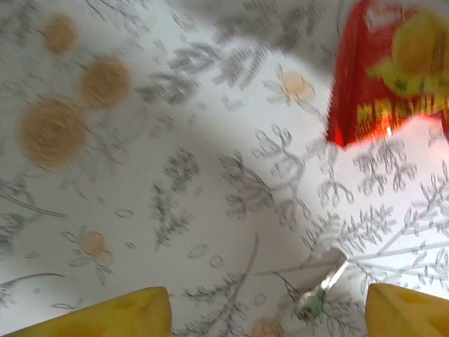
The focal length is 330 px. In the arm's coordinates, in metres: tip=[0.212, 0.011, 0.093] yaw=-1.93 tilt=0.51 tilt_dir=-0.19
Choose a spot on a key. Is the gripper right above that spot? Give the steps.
Key: pixel (320, 292)
Going straight down, the gripper lands at: (281, 254)
Gap right in the picture ≈ 0.020 m
Gap up in the picture ≈ -0.019 m
Picture right, in the arm's axes = (cos(yaw), sin(yaw)) = (cos(-1.93), sin(-1.93)) = (-0.352, -0.936)
Picture up, in the arm's axes = (-sin(yaw), cos(yaw)) = (0.936, -0.352)
Move = gap right × picture right + gap up × picture up = 0.020 × (-0.352, -0.936) + (-0.019) × (0.936, -0.352) = (-0.025, -0.012) m
New position = tip + move = (0.212, 0.011) + (-0.025, -0.012) = (0.187, -0.001) m
Length of the move = √((-0.025)² + (-0.012)²) = 0.028 m
Lined up (within 0.02 m)? 0.028 ≥ 0.02, so no
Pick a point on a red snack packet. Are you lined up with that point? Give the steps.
Red snack packet: pixel (423, 75)
Going straight down, the gripper lands at: (281, 254)
Gap right in the picture ≈ 0.059 m
Gap up in the picture ≈ 0.077 m
Picture right, in the arm's axes = (cos(yaw), sin(yaw)) = (cos(-1.93), sin(-1.93)) = (-0.352, -0.936)
Picture up, in the arm's axes = (-sin(yaw), cos(yaw)) = (0.936, -0.352)
Move = gap right × picture right + gap up × picture up = 0.059 × (-0.352, -0.936) + 0.077 × (0.936, -0.352) = (0.051, -0.082) m
New position = tip + move = (0.212, 0.011) + (0.051, -0.082) = (0.263, -0.071) m
Length of the move = √(0.051² + (-0.082)²) = 0.097 m
Lined up (within 0.02 m)? 0.097 ≥ 0.02, so no
